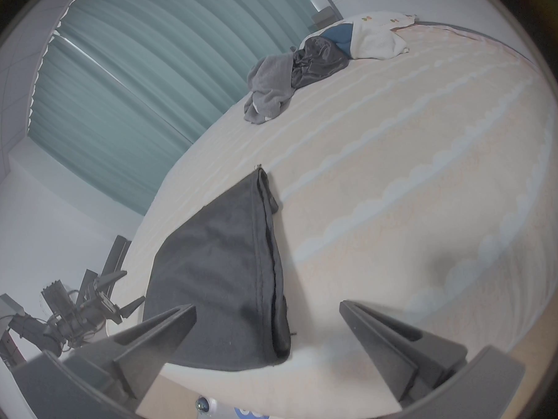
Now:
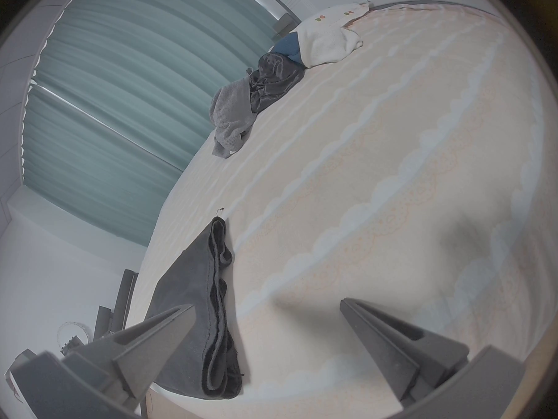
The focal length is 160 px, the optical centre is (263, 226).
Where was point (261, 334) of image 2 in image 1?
[326, 280]
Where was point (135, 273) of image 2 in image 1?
[128, 241]
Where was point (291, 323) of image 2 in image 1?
[368, 263]
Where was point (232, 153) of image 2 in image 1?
[267, 119]
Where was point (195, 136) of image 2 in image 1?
[213, 109]
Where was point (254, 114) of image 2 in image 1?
[293, 89]
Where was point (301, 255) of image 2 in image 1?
[372, 199]
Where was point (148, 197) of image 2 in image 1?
[153, 165]
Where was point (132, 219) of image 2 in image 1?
[133, 185]
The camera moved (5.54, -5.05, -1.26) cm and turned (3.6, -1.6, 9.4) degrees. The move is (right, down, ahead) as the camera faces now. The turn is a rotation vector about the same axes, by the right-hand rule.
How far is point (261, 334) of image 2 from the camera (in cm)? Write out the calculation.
Match in image 1: (326, 280)
Lens distortion: too large to triangulate
Estimated depth ≈ 11.6 cm
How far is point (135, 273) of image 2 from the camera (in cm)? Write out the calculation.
Match in image 1: (128, 241)
Lens distortion: too large to triangulate
Estimated depth ≈ 196.1 cm
